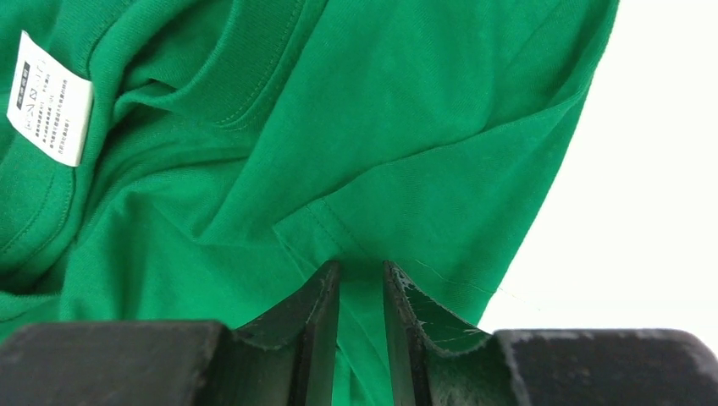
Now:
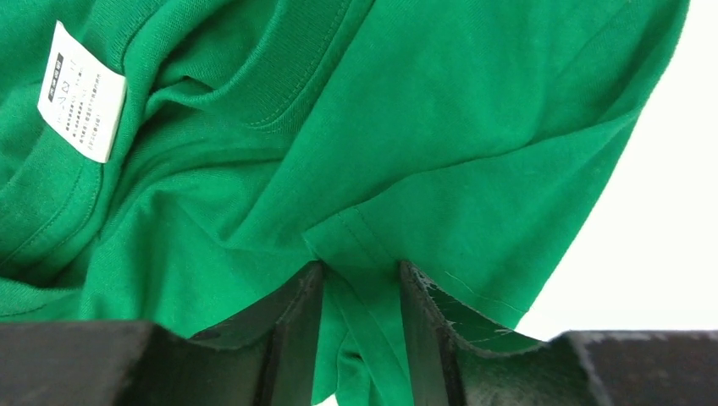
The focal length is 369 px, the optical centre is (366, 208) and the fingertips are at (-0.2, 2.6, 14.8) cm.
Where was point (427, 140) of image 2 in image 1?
[387, 132]
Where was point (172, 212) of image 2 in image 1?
[149, 215]
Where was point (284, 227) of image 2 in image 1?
[254, 220]
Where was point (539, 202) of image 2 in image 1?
[498, 186]
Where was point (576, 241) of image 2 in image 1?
[536, 222]
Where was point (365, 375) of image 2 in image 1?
[344, 365]
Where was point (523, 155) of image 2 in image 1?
[478, 141]
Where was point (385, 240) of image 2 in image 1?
[353, 230]
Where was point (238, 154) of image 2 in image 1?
[209, 153]
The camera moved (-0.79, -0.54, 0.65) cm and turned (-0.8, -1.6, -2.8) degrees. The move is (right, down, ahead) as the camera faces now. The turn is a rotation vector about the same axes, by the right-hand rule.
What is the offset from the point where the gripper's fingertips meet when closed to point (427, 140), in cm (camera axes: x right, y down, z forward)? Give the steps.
Same point in image 1: (387, 132)
Lens distortion: small
Without the rotation = (387, 132) rotated by (0.8, 1.6, 2.8) degrees = (401, 128)
Disparity in x = 401 - 427 = -26 px
Pixels from centre = 401 - 366 = 35 px
Depth = (focal length * move right - pixels from centre * move ahead) / disparity = (369 * (-0.79) - 35 * 0.65) / (-26) = (-291.51 - 22.75) / (-26) = -314.26 / (-26) = 12.1 cm
Right of the camera = (x - centre x) * depth / focal length = (427 - 366) * 12.1 / 369 = 2.0 cm
Down from the camera = (y - centre y) * depth / focal length = (140 - 208) * 12.1 / 369 = -2.2 cm
From the fingertips = (right, down, depth) - fingertips = (2.0, -2.2, 12.1) - (-0.2, 2.6, 14.8) = (2.2, -4.8, -2.7) cm
Between the fingers? no
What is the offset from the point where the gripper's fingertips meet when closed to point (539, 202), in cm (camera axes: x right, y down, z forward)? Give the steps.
Same point in image 1: (498, 186)
Lens distortion: small
Without the rotation = (498, 186) rotated by (0.8, 1.6, 2.8) degrees = (511, 187)
Disparity in x = 511 - 539 = -28 px
Pixels from centre = 511 - 366 = 145 px
Depth = (focal length * move right - pixels from centre * move ahead) / disparity = (369 * (-0.79) - 145 * 0.65) / (-28) = (-291.51 - 94.25) / (-28) = -385.76 / (-28) = 13.8 cm
Right of the camera = (x - centre x) * depth / focal length = (539 - 366) * 13.8 / 369 = 6.5 cm
Down from the camera = (y - centre y) * depth / focal length = (202 - 208) * 13.8 / 369 = -0.2 cm
From the fingertips = (right, down, depth) - fingertips = (6.5, -0.2, 13.8) - (-0.2, 2.6, 14.8) = (6.7, -2.8, -1.0) cm
Between the fingers? no
